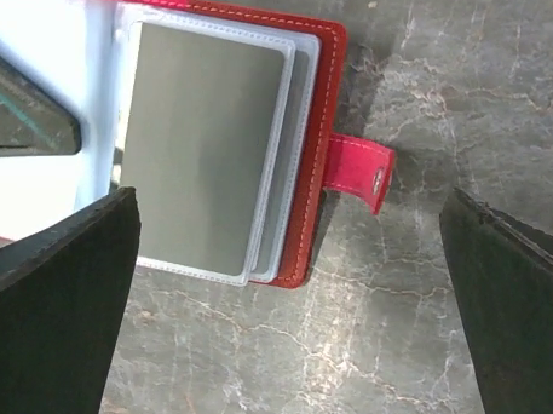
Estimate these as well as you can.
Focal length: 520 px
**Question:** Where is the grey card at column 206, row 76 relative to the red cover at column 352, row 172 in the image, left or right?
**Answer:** left

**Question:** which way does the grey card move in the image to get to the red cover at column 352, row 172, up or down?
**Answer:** down

